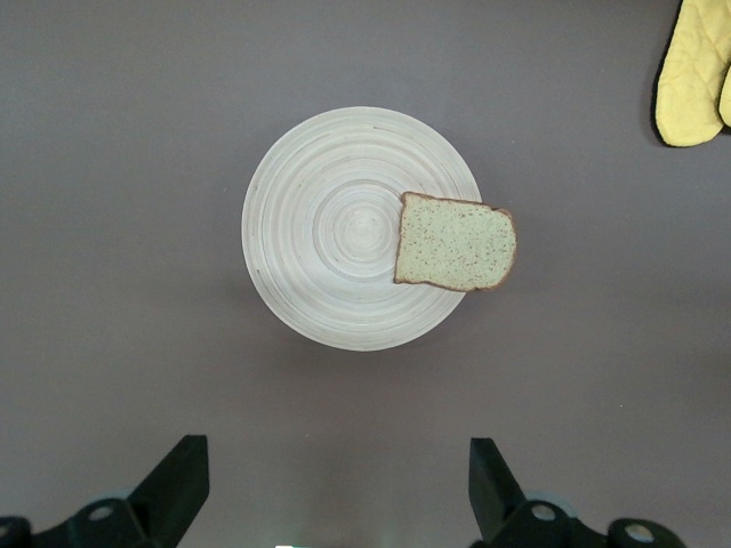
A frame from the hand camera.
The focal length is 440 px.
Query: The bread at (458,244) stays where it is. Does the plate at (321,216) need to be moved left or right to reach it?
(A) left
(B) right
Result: (B)
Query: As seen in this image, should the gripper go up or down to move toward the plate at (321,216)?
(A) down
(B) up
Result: (B)
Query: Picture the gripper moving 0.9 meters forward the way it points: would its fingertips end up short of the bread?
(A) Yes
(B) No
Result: (B)
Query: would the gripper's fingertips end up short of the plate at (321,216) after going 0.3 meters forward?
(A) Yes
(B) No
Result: (A)
